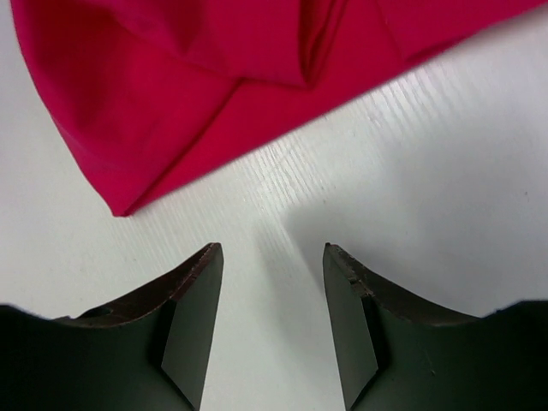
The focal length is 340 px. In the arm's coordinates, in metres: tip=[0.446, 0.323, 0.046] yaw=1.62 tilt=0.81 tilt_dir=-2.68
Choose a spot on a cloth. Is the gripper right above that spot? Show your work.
Cloth: at (158, 90)
Going straight down, the gripper lands at: (297, 235)
Error right in the picture ≈ -0.070 m
Error up in the picture ≈ 0.077 m
Picture right, in the arm's axes = (cos(yaw), sin(yaw)) = (cos(1.62), sin(1.62)) = (-0.049, 0.999)
Picture up, in the arm's axes = (-sin(yaw), cos(yaw)) = (-0.999, -0.049)
Move = error right × picture right + error up × picture up = -0.070 × (-0.049, 0.999) + 0.077 × (-0.999, -0.049) = (-0.073, -0.074) m
New position = tip + move = (0.446, 0.323) + (-0.073, -0.074) = (0.373, 0.249) m
Distance to move = √((-0.073)² + (-0.074)²) = 0.104 m
Lined up (within 0.02 m)? 0.104 ≥ 0.02, so no
